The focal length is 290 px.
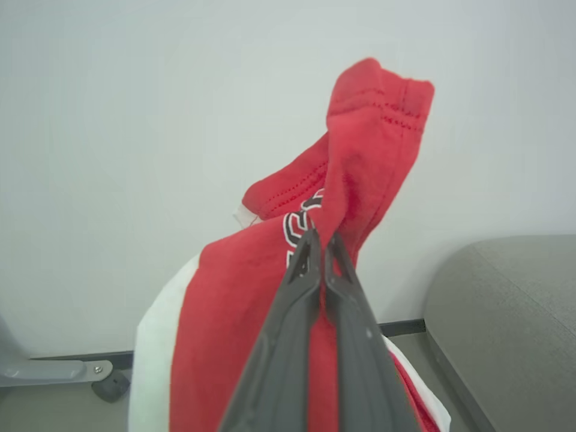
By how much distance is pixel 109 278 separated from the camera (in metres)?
0.558

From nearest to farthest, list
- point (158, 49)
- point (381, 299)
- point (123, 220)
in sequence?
point (158, 49) < point (123, 220) < point (381, 299)

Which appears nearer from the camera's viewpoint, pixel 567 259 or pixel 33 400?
pixel 567 259

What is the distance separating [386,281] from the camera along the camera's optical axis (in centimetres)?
66.6

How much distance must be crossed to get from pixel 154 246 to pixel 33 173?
20.4 cm

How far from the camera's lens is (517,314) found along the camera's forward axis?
0.432 m

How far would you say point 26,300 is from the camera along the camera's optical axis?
0.550 m

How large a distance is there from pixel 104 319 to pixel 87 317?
0.028 metres

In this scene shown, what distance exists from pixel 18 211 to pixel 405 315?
0.818 m

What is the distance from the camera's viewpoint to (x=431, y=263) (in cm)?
66.3

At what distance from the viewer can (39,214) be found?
0.494 metres

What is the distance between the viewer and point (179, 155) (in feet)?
1.602

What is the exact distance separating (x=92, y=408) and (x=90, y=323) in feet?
0.530

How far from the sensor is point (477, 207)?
2.010ft

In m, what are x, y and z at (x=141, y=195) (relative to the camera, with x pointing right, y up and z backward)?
(-0.239, 0.032, -0.506)

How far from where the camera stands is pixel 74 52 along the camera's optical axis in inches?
16.33

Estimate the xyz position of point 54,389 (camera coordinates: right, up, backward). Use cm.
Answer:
(-46.9, -34.8, -59.6)

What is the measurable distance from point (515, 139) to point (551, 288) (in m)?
0.309

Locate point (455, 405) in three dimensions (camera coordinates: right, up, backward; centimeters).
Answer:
(36.6, -41.7, -57.7)

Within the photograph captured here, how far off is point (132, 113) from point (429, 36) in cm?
47.7

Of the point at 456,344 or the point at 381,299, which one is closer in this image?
the point at 456,344

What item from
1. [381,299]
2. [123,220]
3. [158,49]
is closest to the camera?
[158,49]
